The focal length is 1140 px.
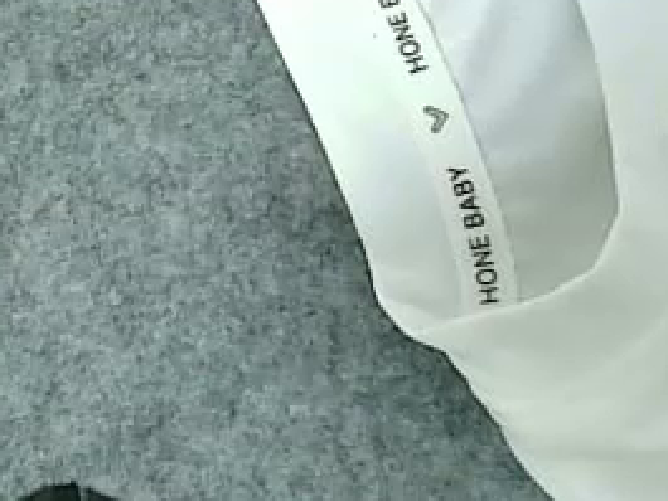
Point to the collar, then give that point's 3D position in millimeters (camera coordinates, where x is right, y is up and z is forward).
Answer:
(402, 51), at (13, 39, 232)

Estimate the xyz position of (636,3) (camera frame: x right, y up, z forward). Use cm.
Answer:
(5.5, 4.6, 22.9)

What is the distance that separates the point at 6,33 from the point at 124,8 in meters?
0.027

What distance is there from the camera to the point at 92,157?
9.25 inches

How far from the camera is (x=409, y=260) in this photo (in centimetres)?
22.5

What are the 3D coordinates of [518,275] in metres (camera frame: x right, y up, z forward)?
(0.034, -0.005, 0.222)

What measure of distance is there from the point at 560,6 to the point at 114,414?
117mm

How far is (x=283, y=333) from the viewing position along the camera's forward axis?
22.6cm

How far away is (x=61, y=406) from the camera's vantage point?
0.227 meters

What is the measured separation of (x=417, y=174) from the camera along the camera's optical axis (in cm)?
22.7

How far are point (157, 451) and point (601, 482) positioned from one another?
8.3cm

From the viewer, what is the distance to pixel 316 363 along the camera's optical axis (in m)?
0.224

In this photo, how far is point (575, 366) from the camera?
0.216m

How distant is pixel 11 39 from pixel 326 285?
8.7cm

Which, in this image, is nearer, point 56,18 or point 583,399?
point 583,399

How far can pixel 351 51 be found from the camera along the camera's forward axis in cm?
23.3
